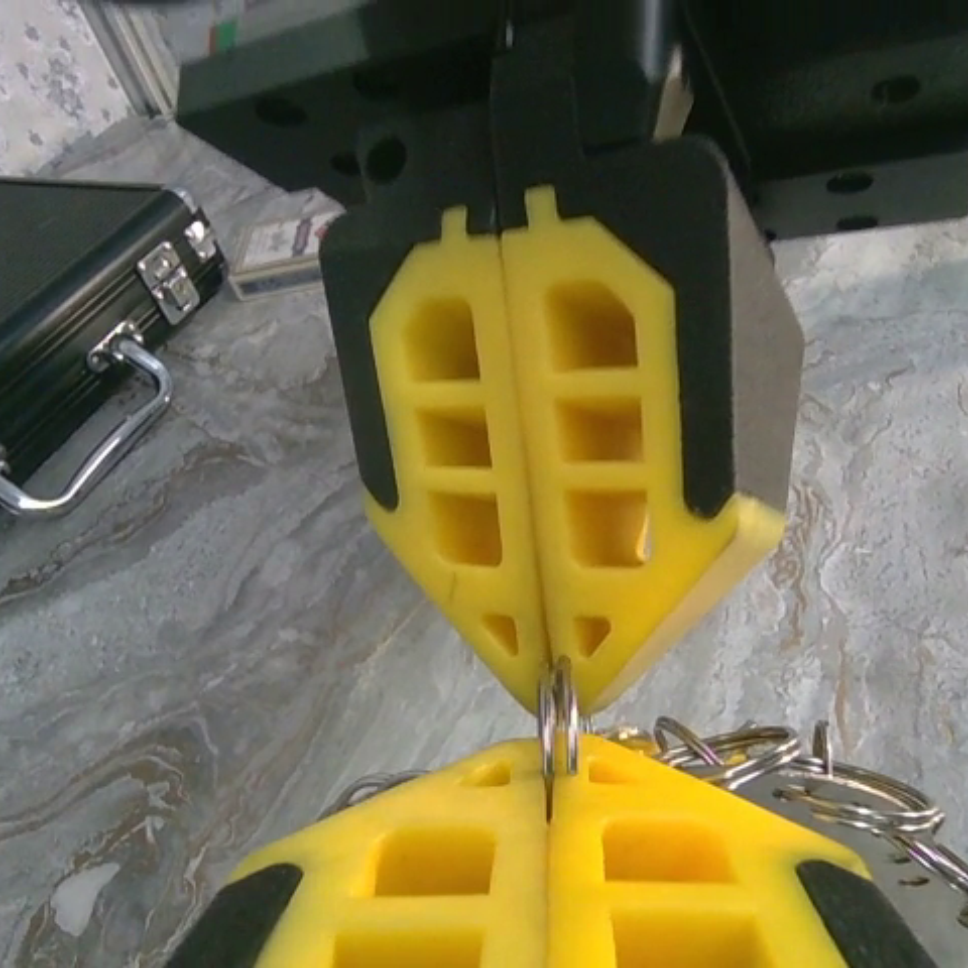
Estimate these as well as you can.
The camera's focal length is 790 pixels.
Please report the left/right offset of the black case located at [9, 277] from the gripper. A rough figure will do.
I'd say 274 millimetres left.
Would the gripper still be short of the black case located at [9, 277] after advancing 100 millimetres in the direction it points?
Yes
